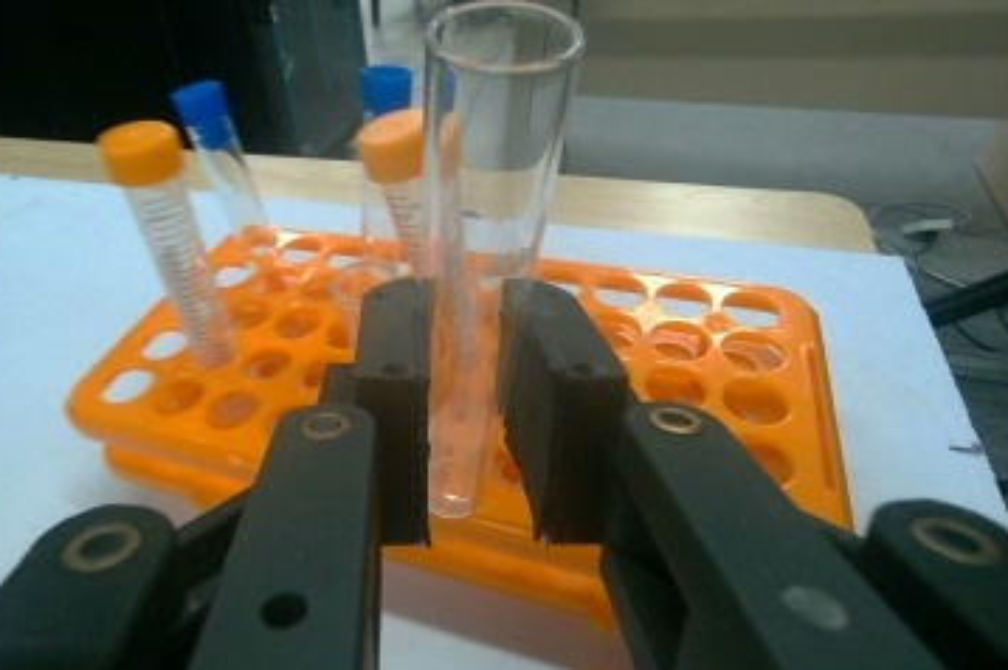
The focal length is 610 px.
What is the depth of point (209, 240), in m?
0.38
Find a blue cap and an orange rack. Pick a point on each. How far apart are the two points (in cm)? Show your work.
Blue cap: pixel (201, 105), depth ≈ 20.8 cm
Orange rack: pixel (716, 342), depth ≈ 20.5 cm
Difference across the image ≈ 19.2 cm
Depth difference = 20.8 - 20.5 = 0.3 cm
Total distance = √(difference across the image² + depth difference²) = √(19.2² + 0.3²) = 19.2 cm
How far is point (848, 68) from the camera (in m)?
1.24
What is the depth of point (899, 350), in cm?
26.1
